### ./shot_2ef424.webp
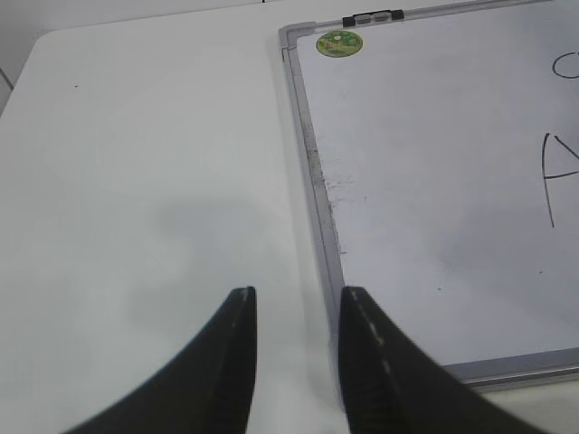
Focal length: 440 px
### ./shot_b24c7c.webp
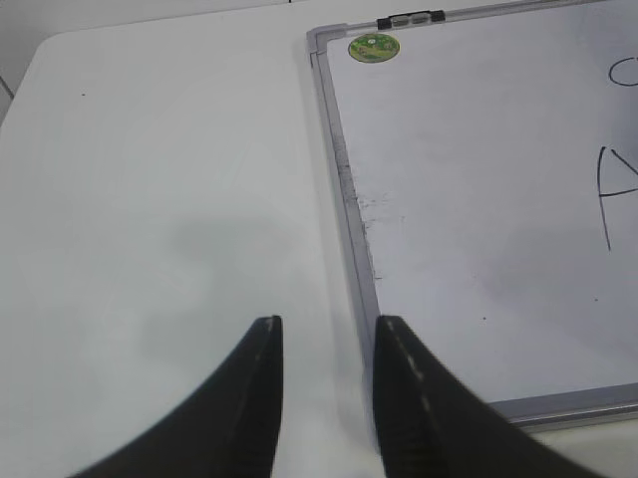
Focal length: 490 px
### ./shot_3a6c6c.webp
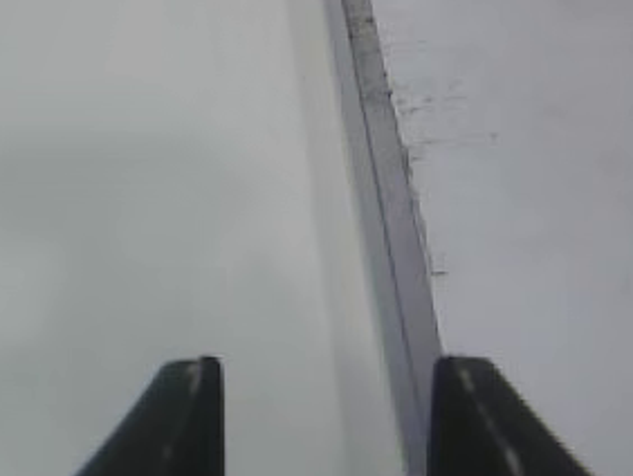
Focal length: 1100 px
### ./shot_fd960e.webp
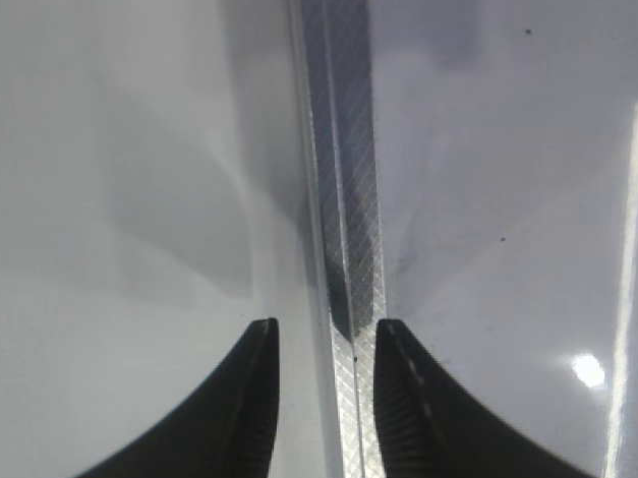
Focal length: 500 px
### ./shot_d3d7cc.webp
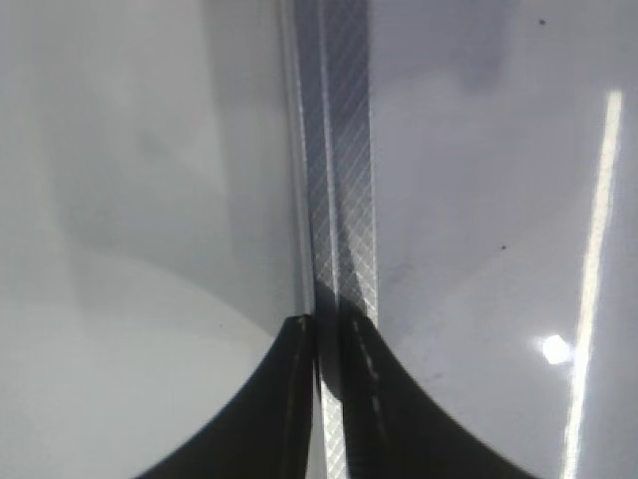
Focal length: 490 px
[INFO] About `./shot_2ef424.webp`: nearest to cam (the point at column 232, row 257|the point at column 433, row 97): The point at column 232, row 257
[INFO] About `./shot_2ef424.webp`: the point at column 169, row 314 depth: 13.6 inches
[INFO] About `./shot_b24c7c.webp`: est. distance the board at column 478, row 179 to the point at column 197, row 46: 13.9 inches
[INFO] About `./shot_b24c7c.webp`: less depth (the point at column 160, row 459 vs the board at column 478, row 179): The point at column 160, row 459
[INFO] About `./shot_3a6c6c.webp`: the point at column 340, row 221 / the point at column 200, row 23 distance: 4.4 inches
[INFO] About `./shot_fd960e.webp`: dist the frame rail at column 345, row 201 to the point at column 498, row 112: 1.9 inches
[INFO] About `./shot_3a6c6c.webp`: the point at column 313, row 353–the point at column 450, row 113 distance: 4.1 inches
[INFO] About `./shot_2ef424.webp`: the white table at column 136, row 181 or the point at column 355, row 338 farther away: The white table at column 136, row 181
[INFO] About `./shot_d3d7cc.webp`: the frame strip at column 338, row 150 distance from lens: 4.6 inches
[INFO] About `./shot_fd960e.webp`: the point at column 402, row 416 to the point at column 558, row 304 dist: 3.8 inches
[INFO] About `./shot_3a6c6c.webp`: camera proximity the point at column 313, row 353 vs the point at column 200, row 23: The point at column 313, row 353
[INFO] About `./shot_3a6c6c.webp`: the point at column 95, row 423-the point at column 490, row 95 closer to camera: The point at column 95, row 423
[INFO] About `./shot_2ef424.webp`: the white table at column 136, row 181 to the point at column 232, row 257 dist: 5.3 inches
